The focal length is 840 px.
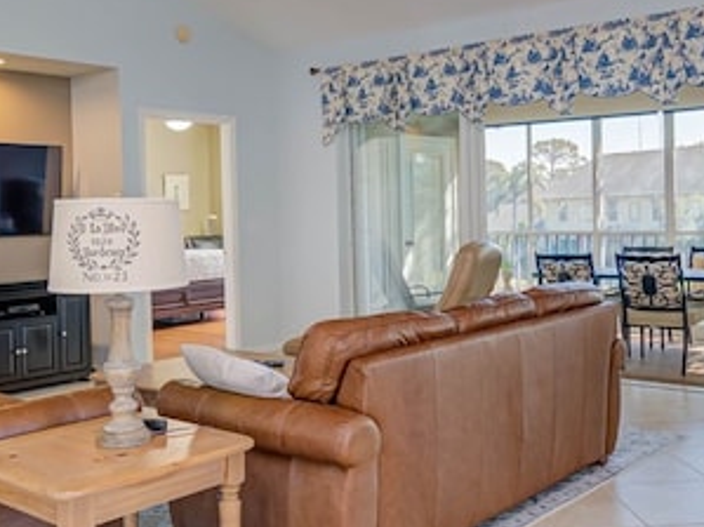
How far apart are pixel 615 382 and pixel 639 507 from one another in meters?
0.71

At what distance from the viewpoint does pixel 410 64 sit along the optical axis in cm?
667

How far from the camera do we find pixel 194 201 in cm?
1098

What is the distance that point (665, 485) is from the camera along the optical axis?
12.5 ft

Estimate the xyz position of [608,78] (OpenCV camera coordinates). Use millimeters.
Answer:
(1762, -1272, 5640)

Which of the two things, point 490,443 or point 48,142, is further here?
point 48,142

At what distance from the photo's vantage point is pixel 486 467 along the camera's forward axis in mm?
3221

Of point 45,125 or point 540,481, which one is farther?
point 45,125

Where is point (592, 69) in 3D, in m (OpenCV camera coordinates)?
(1.67, -1.35, 5.70)

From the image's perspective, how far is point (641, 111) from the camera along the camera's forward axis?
28.5ft

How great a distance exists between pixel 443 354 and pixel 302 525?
0.74 m

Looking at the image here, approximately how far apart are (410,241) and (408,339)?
14.3ft

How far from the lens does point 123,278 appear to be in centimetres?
245

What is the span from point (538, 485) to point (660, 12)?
3418mm

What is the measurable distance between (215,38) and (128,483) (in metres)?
5.39

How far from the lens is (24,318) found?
609cm

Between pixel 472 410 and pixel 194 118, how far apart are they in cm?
452

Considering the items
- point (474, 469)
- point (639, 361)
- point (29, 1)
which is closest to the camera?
point (474, 469)

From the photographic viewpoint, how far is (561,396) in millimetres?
3662

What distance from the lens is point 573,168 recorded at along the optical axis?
9.28 meters

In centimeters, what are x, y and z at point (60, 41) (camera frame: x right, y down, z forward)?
(-210, -161, 597)

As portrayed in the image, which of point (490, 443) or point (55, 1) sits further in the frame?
point (55, 1)

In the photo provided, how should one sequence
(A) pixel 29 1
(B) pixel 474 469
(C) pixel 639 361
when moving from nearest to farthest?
(B) pixel 474 469 < (A) pixel 29 1 < (C) pixel 639 361
